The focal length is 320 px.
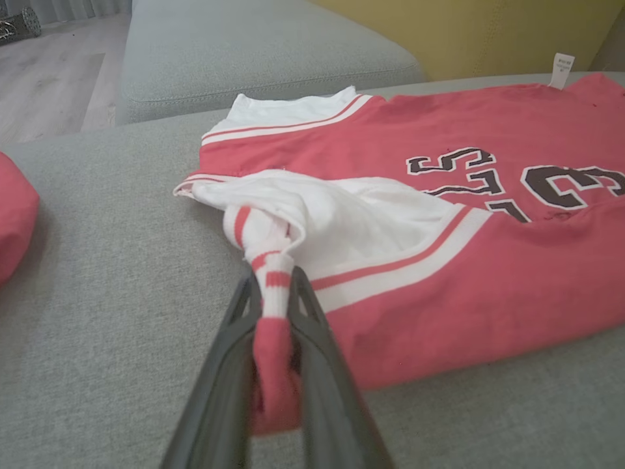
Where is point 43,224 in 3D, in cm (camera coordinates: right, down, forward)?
(-17.8, -0.7, 18.9)

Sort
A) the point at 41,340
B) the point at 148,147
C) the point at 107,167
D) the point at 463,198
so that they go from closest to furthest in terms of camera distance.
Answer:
the point at 41,340, the point at 463,198, the point at 107,167, the point at 148,147

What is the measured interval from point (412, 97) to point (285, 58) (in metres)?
0.32

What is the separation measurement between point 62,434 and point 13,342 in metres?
0.06

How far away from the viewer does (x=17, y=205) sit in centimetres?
16.0

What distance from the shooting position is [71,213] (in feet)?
0.65

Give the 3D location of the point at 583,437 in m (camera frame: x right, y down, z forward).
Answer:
(0.108, 0.081, 0.130)

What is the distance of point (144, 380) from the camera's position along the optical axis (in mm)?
127

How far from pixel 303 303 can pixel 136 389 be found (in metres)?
0.09

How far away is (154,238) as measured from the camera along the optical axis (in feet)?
0.60

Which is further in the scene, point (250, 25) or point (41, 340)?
point (250, 25)

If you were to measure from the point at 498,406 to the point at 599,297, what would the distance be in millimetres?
76

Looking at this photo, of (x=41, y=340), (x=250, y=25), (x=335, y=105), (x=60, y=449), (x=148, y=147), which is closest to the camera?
(x=60, y=449)

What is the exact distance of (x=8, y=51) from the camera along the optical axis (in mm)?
1902

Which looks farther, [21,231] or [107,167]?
[107,167]

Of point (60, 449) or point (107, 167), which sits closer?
point (60, 449)

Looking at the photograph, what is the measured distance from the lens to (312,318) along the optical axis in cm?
8.7

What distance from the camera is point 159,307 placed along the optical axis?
0.15 metres

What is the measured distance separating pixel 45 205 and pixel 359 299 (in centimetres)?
22.6

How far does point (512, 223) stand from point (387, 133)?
12.5cm

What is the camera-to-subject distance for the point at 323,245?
14.1cm

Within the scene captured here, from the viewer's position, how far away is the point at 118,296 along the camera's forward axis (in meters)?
0.15

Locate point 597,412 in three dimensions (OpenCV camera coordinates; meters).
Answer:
(0.118, 0.074, 0.136)
